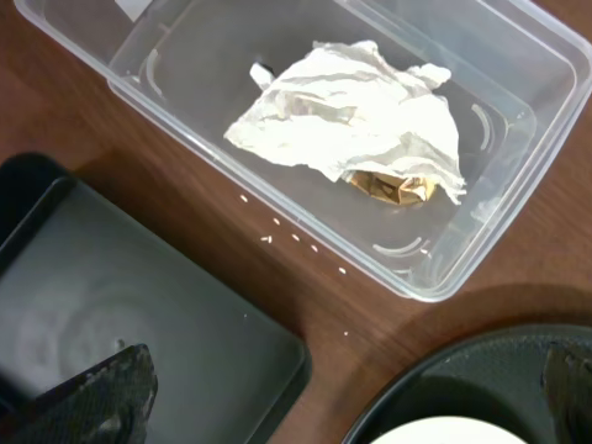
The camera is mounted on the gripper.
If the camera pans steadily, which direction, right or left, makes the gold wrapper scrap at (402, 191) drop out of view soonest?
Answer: Left.
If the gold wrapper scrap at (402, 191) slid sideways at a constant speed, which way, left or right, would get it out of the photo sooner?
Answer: Right.
